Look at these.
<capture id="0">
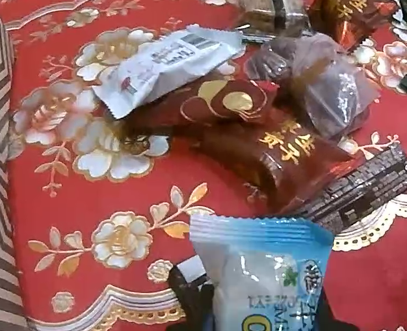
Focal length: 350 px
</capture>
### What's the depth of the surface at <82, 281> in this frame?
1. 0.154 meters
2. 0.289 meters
1

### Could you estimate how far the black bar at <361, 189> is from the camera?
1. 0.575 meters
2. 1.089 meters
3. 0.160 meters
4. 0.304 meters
3

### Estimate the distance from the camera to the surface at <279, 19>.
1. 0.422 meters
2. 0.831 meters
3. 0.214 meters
3

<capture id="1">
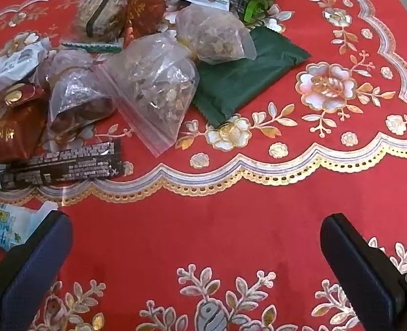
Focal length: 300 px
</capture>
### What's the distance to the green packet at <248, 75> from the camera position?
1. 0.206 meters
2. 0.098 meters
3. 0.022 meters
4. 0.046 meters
1

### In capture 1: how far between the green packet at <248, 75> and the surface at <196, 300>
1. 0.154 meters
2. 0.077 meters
1

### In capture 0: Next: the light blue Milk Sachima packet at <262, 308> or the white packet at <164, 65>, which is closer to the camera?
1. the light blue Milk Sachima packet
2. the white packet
1

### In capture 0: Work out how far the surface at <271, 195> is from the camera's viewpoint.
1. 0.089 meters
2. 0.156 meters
2

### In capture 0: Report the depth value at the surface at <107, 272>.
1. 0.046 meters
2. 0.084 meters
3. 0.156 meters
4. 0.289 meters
3

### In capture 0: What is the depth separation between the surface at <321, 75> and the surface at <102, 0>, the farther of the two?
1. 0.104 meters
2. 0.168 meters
1

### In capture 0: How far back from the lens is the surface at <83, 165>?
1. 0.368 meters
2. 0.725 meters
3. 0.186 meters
3

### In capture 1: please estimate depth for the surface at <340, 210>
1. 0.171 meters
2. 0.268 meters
1

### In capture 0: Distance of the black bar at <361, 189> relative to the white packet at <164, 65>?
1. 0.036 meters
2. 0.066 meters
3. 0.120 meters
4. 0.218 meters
3

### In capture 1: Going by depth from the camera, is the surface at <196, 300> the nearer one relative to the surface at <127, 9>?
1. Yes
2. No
1

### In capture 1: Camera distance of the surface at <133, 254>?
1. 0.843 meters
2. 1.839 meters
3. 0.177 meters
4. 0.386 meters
3

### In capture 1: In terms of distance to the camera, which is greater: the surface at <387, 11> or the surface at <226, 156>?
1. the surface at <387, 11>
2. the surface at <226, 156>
1

